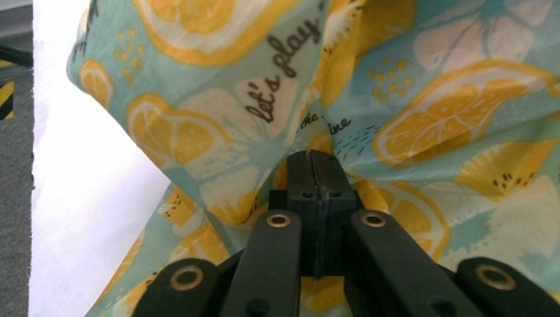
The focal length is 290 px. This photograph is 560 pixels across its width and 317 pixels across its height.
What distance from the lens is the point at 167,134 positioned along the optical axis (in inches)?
3.07

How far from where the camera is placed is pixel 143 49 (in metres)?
0.07

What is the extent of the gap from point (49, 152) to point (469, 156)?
22.3 centimetres

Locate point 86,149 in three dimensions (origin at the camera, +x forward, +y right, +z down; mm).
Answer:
(174, -118, -5)

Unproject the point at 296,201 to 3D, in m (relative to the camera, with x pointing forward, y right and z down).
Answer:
(0.080, 0.004, 0.012)

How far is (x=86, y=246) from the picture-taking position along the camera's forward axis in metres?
0.14

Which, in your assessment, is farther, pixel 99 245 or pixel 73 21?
pixel 73 21

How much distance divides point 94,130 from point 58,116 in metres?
0.03

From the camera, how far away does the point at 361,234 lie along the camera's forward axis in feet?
0.22

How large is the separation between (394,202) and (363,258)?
5.9cm

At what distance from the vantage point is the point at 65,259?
0.14 metres

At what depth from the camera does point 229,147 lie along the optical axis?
0.259 ft

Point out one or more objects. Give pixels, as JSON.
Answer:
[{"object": "bag", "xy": [421, 99]}]

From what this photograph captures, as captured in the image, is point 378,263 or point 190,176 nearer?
point 378,263

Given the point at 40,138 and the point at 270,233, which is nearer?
the point at 270,233

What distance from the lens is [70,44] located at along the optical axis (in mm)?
225

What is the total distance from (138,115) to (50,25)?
242 millimetres

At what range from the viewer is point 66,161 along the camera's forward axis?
6.66 inches
